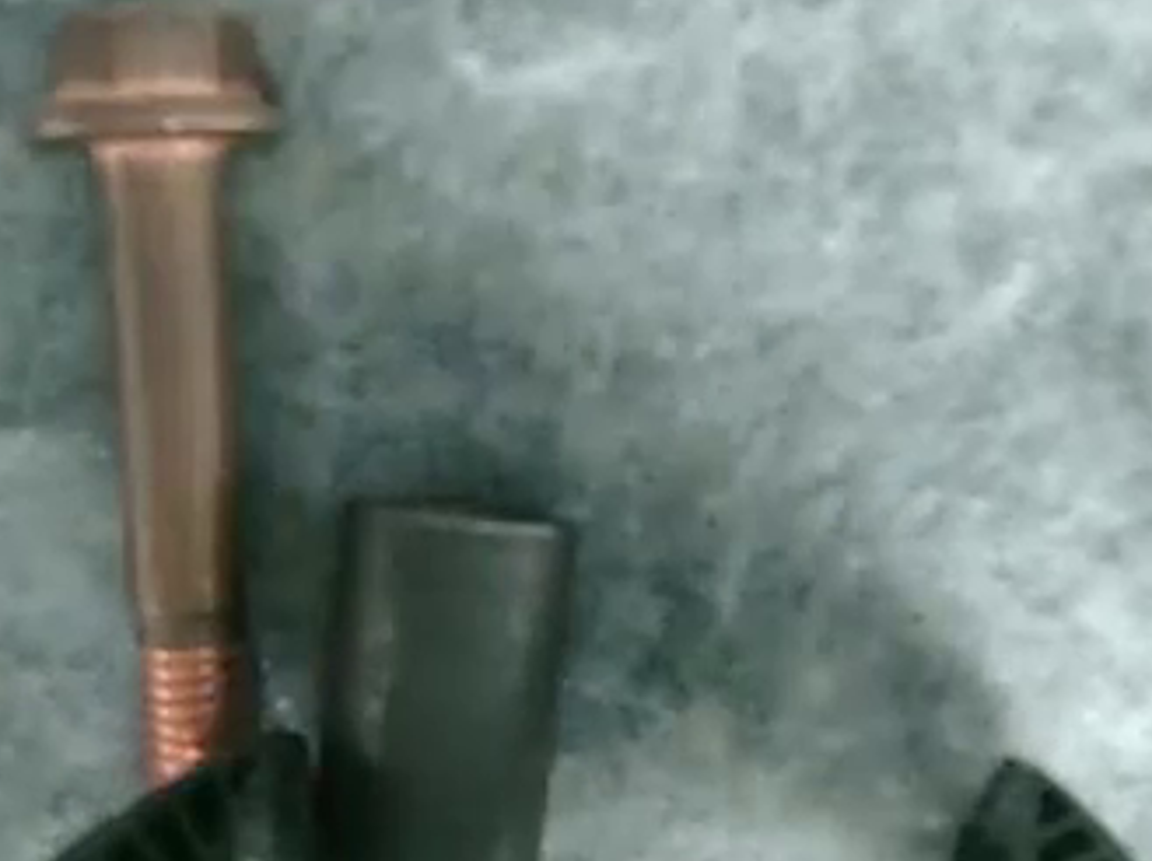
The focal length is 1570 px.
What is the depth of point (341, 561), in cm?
11.9
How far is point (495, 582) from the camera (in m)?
0.114
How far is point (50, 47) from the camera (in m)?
0.125
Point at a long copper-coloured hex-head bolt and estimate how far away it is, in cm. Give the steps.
Location: (155, 85)
Opposite edges: (137, 7), (251, 680)
Size in the image = √((251 − 137)² + (680 − 7)²) = 683 px
Physical size ≈ 5.2 cm
Distance from the camera = focal length × physical size / size in the image = 1570 × 5.2 / 683 = 12.0 cm
